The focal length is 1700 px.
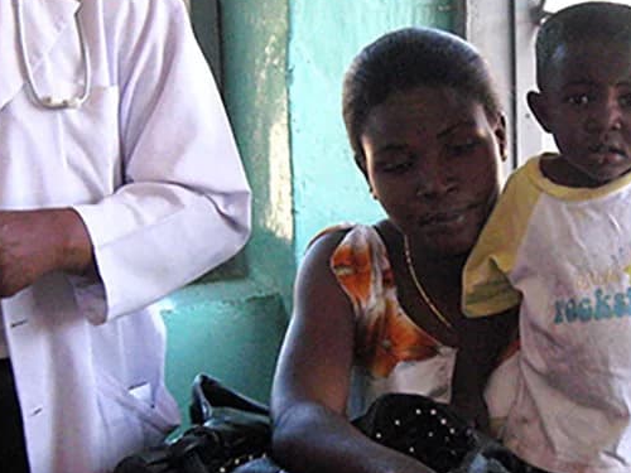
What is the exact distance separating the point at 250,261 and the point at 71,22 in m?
1.30

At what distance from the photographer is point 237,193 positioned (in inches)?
88.1

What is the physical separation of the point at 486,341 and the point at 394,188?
0.77ft

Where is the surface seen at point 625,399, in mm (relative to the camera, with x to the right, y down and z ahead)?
(380, 200, 2072)

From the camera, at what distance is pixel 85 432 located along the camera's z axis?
216 centimetres

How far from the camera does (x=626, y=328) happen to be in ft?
6.76

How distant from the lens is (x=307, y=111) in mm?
3192

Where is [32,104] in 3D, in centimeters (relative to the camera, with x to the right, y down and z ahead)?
(-35, -16, 213)

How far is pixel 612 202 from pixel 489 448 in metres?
0.34

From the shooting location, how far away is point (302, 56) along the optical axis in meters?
3.16

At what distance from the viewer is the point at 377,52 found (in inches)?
90.2

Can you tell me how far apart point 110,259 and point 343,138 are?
1.23 meters

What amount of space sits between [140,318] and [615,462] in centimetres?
67

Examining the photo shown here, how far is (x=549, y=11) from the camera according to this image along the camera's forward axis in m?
3.19

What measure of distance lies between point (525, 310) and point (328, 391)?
0.90ft

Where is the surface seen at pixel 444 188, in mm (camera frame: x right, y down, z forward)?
(166, -61, 2179)

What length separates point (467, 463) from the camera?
200cm

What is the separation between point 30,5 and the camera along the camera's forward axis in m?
2.15
